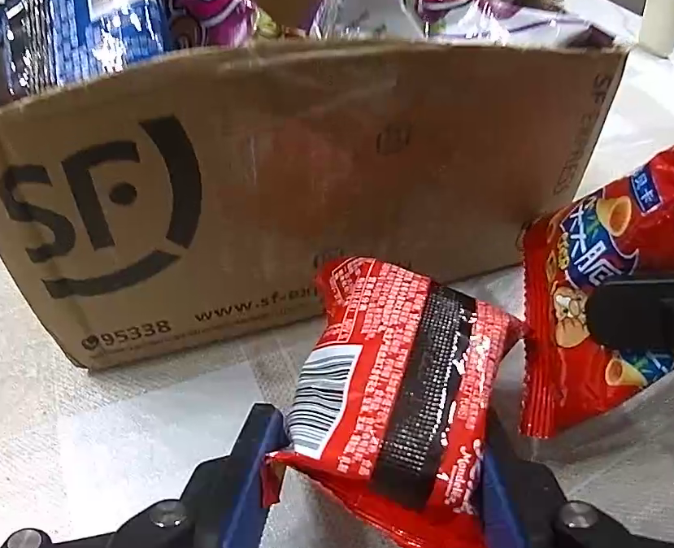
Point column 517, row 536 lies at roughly 7.0 cm from the camera.
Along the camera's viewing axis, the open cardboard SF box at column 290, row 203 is 15.7 cm out.
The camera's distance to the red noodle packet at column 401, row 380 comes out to 10.7 cm.
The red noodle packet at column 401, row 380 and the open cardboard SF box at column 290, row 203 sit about 7.2 cm from each other.
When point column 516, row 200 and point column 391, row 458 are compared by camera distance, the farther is point column 516, row 200.
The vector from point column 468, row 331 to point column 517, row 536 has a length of 5.2 cm.
